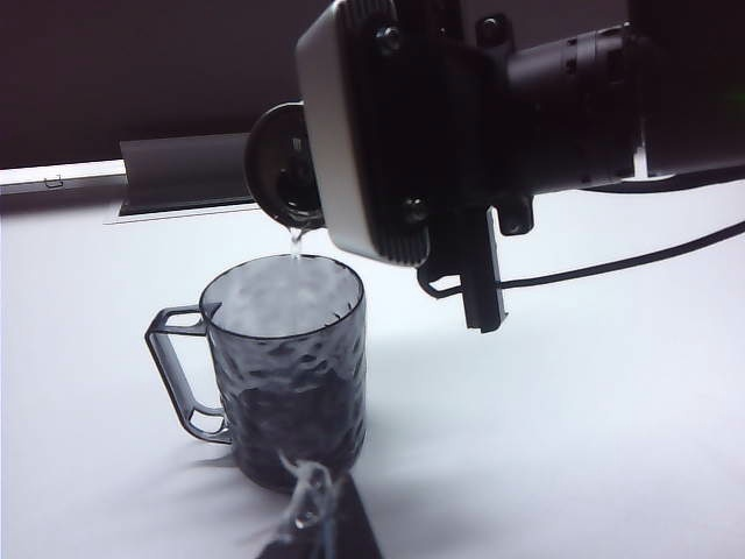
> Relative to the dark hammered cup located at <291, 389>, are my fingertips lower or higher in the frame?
In the frame, the fingertips appear lower than the dark hammered cup located at <291, 389>.
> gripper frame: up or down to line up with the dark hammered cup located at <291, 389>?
You'd move down.
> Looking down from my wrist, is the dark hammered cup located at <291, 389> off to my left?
Yes
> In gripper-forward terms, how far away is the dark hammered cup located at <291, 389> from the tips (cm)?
11.7 cm from the fingertips.
